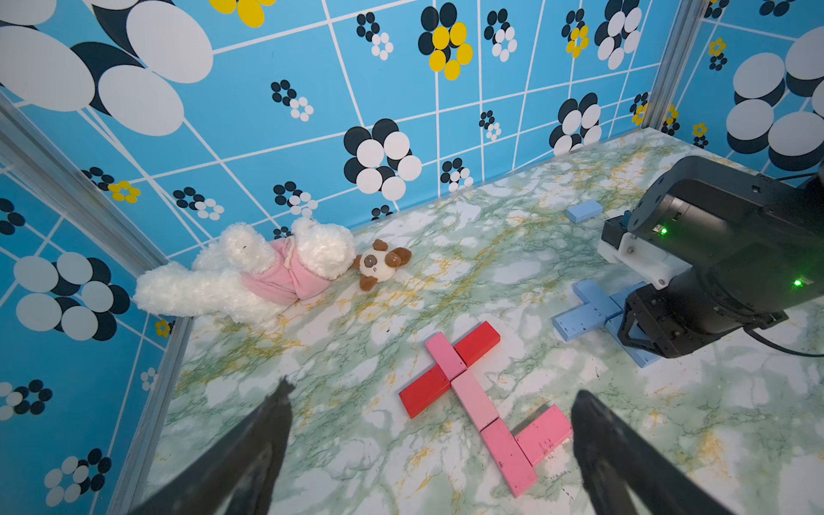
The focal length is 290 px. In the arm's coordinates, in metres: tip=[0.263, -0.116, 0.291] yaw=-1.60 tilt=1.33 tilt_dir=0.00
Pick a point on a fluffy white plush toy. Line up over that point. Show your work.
Fluffy white plush toy: at (267, 271)
Where the gripper would land: below the picture
Gap right in the picture ~ -0.248 m
Gap up in the picture ~ 0.247 m
Picture right, in the arm's axes = (cos(yaw), sin(yaw)) = (cos(-1.60), sin(-1.60)) = (-0.029, -1.000)
Picture up, in the arm's axes = (-sin(yaw), cos(yaw)) = (1.000, -0.029)
Move = gap right * picture right + gap up * picture up = -0.248 * (-0.029, -1.000) + 0.247 * (1.000, -0.029) = (0.254, 0.241) m
Goal = tip + move = (0.263, -0.116) + (0.254, 0.241) = (0.517, 0.125) m
Length of the move = sqrt(0.254**2 + 0.241**2) = 0.350 m
Lined up before moving (within 0.02 m)? 0.350 >= 0.02, so no
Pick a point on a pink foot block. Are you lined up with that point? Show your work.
Pink foot block: at (544, 434)
Where the gripper would land: below the picture
Gap right in the picture ~ 0.095 m
Gap up in the picture ~ 0.072 m
Picture right, in the arm's axes = (cos(yaw), sin(yaw)) = (cos(-1.60), sin(-1.60)) = (-0.029, -1.000)
Picture up, in the arm's axes = (-sin(yaw), cos(yaw)) = (1.000, -0.029)
Move = gap right * picture right + gap up * picture up = 0.095 * (-0.029, -1.000) + 0.072 * (1.000, -0.029) = (0.069, -0.097) m
Goal = tip + move = (0.263, -0.116) + (0.069, -0.097) = (0.332, -0.213) m
Length of the move = sqrt(0.069**2 + (-0.097)**2) = 0.119 m
Lined up (within 0.02 m)? 0.119 >= 0.02, so no
